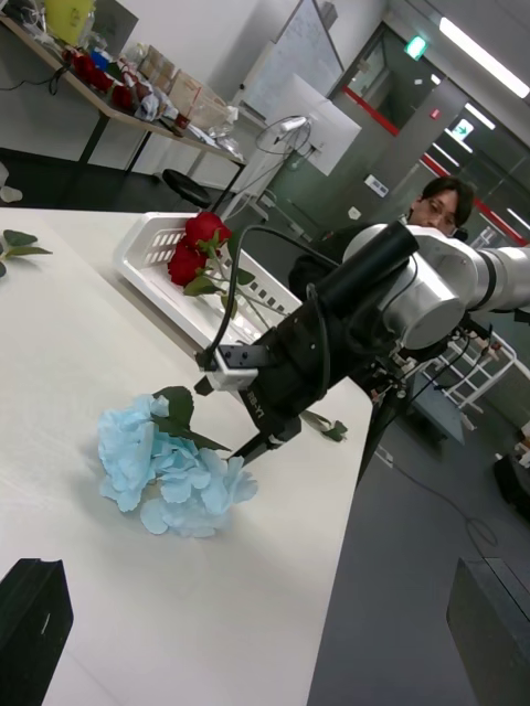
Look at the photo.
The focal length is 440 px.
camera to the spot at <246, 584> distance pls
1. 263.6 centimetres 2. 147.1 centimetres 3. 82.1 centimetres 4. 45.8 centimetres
4
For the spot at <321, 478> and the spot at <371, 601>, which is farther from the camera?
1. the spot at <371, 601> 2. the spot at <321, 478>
1
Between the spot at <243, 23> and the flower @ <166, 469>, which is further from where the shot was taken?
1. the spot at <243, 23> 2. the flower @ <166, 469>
1
